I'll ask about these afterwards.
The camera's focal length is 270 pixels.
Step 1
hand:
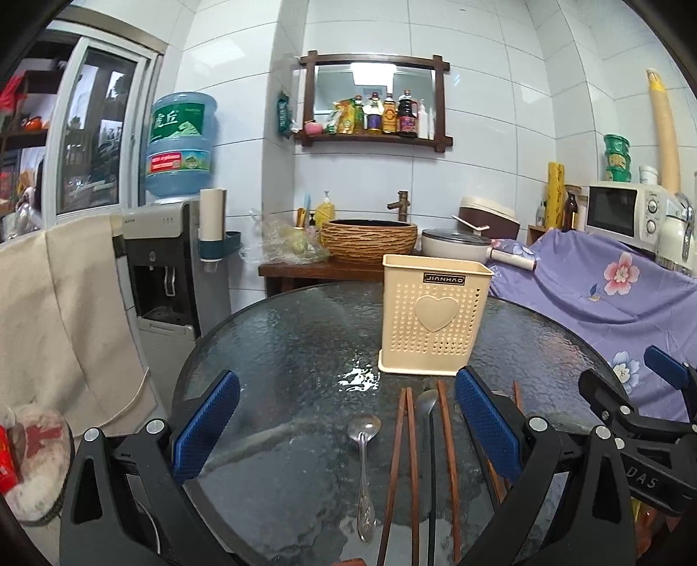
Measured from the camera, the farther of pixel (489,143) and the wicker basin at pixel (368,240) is pixel (489,143).
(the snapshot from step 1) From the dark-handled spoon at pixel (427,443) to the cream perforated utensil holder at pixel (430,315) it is sixteen centimetres.
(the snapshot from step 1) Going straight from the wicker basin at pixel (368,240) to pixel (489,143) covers ninety-three centimetres.
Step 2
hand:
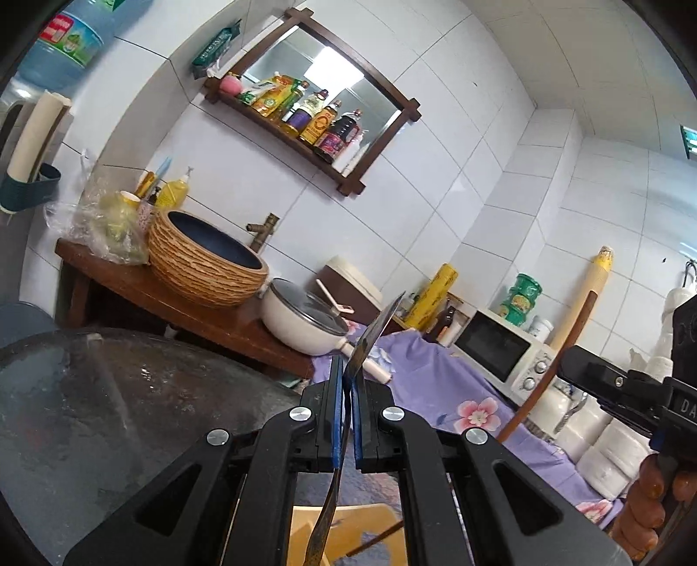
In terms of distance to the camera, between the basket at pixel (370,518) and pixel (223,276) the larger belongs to pixel (223,276).
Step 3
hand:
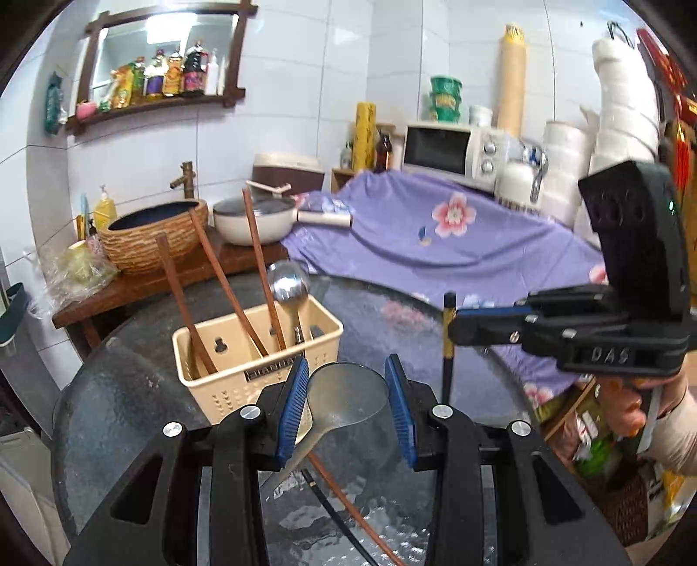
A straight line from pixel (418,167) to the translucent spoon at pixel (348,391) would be one hundred thirteen centimetres long.
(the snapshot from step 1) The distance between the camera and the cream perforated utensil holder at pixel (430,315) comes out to thirty-three centimetres.
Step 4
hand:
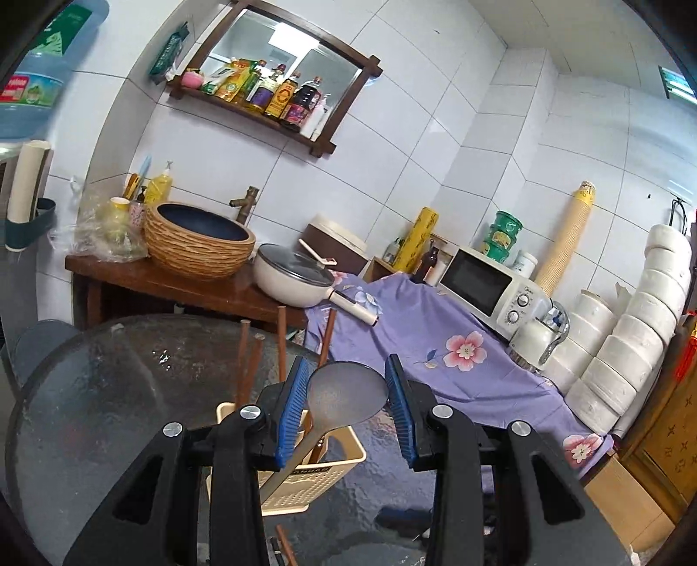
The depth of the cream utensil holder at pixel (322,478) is twenty-two centimetres.
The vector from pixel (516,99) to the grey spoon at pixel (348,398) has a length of one hundred eighty-four centimetres.
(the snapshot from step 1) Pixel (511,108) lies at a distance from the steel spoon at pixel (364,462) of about one hundred sixty-eight centimetres.
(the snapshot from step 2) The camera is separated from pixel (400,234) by one hundred twenty-six centimetres.
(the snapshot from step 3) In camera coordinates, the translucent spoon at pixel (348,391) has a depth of twelve centimetres.
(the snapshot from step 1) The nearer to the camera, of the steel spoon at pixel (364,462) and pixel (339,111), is the steel spoon at pixel (364,462).
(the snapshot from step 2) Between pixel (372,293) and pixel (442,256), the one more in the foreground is pixel (372,293).
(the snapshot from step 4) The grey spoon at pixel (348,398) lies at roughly twelve centimetres from the camera.
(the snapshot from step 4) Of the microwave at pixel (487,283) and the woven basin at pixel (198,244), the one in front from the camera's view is the woven basin.
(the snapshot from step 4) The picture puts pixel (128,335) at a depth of thirty-eight centimetres.
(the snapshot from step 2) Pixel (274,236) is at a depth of one hundred three centimetres.
